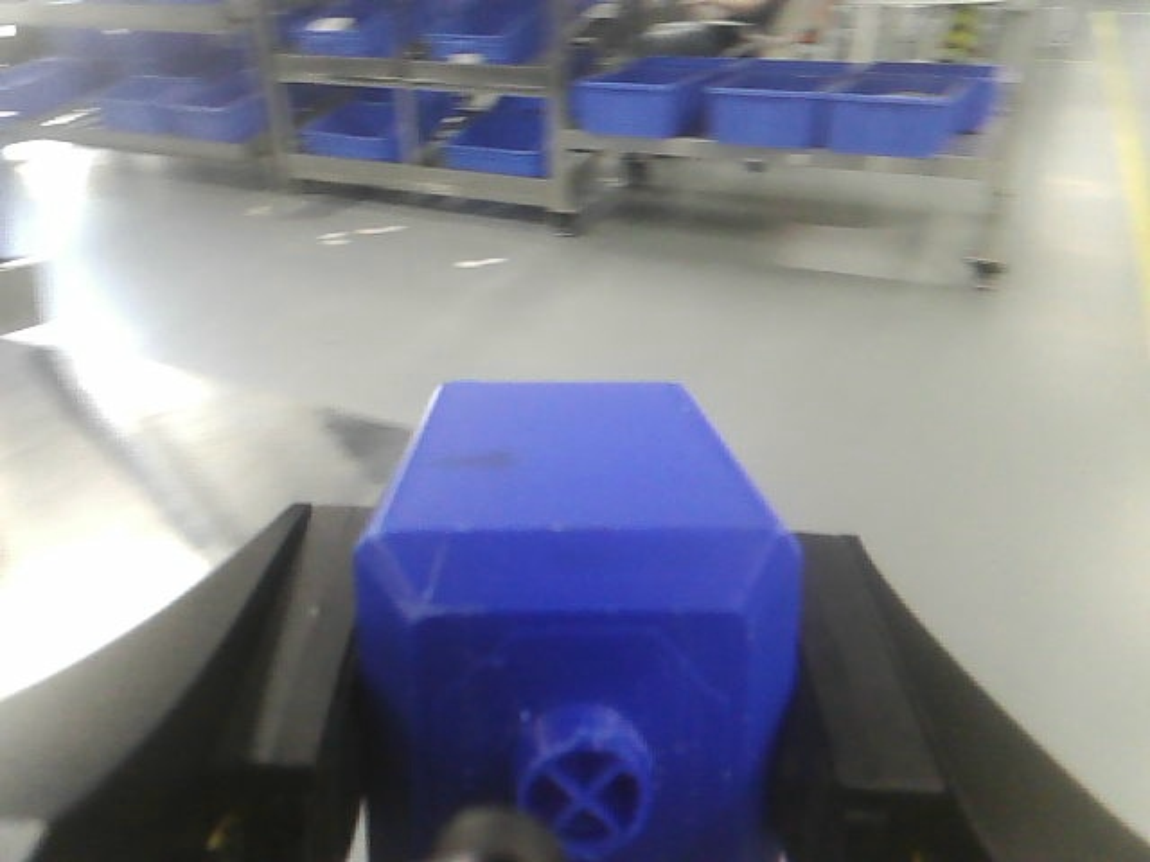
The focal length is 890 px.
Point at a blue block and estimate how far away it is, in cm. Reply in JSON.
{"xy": [577, 575], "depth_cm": 8.2}
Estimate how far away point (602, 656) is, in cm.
8.0
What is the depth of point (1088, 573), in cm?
156.6
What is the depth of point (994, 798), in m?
0.069
